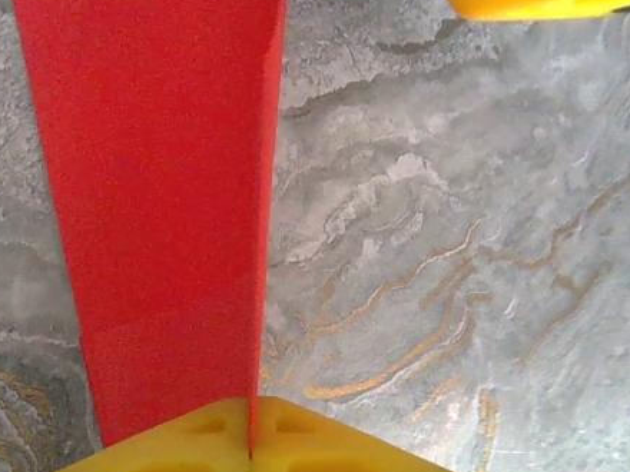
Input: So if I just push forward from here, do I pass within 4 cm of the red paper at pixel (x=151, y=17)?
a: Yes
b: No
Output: b
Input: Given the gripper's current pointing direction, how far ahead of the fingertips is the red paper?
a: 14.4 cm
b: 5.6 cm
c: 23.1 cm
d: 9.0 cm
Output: d
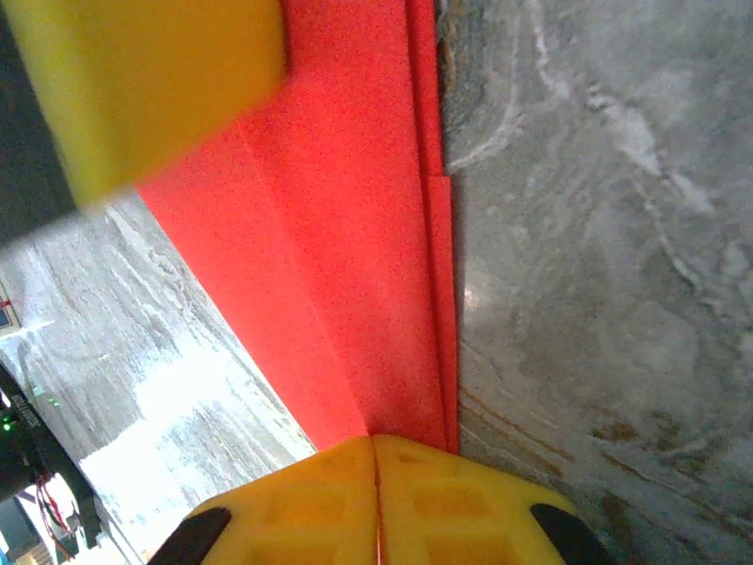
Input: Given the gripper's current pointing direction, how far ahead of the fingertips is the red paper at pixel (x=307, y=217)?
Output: 0.8 cm
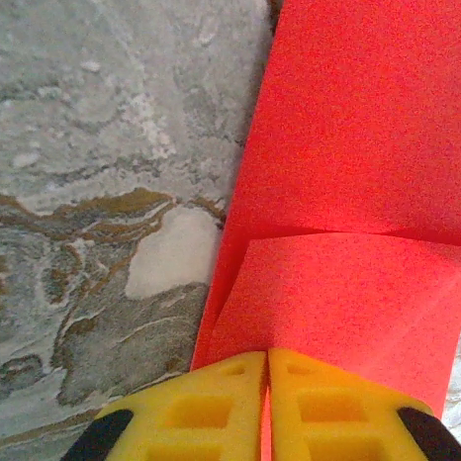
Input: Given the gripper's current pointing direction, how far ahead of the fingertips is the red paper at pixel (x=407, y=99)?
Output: 1.8 cm
